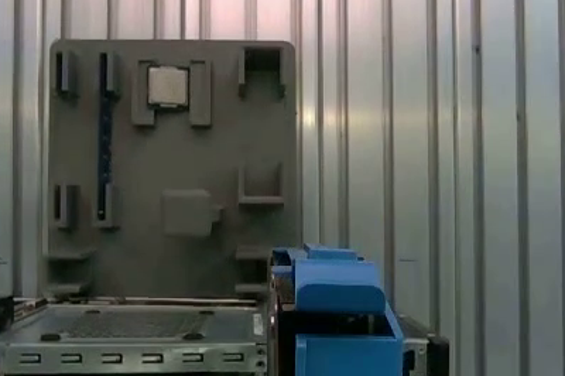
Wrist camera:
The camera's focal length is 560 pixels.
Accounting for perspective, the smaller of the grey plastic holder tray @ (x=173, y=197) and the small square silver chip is the small square silver chip.
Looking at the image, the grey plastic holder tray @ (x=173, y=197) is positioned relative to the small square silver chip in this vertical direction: down.
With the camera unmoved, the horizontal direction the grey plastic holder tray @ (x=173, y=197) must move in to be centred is right.
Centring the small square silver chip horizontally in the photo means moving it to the right.
